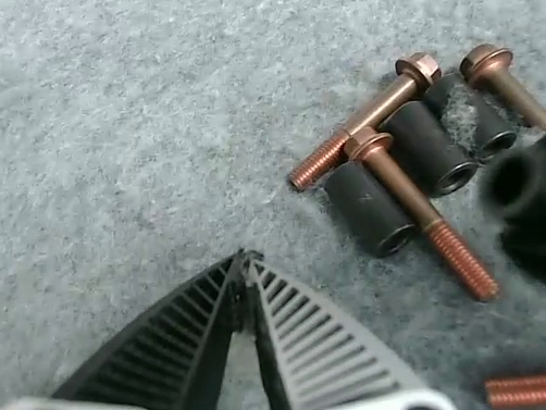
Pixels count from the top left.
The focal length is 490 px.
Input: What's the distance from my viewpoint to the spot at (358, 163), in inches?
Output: 7.4
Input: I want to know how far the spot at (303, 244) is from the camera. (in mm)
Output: 190
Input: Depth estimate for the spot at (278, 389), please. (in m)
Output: 0.089
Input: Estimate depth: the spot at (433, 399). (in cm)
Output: 7.7
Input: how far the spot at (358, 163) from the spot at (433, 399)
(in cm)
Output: 11.9
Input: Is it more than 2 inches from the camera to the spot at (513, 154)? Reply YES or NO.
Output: YES.
